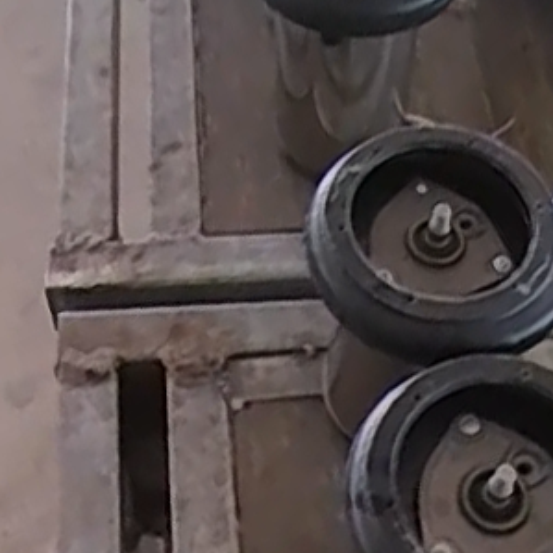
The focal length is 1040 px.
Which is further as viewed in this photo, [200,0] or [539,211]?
[200,0]

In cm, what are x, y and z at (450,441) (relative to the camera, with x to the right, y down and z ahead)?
(7.4, 7.0, 44.4)

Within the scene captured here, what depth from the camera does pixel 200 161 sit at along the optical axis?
764 mm

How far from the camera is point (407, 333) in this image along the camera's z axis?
464 millimetres

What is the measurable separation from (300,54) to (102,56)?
0.172 meters

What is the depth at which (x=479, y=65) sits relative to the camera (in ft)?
2.715

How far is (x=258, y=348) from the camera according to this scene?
657 mm

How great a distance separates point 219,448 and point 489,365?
0.752ft

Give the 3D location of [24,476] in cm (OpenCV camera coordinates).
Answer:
(-33.8, 26.9, 145.4)

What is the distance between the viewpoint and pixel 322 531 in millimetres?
580

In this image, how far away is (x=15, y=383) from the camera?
1584mm

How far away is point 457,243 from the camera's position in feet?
1.642

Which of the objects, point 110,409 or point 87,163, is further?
point 87,163

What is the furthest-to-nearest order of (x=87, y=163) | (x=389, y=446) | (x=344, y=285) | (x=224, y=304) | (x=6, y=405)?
(x=6, y=405) → (x=87, y=163) → (x=224, y=304) → (x=344, y=285) → (x=389, y=446)

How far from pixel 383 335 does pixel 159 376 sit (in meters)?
0.230

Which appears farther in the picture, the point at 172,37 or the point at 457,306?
the point at 172,37

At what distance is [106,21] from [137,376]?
11.66 inches

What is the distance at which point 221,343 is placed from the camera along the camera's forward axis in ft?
2.154

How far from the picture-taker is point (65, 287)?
0.686m

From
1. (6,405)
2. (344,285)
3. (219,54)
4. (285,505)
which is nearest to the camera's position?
(344,285)

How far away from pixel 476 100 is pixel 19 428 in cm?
94.1

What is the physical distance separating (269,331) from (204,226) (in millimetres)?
107

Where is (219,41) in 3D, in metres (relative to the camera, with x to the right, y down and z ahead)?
(-0.047, -0.190, 0.842)
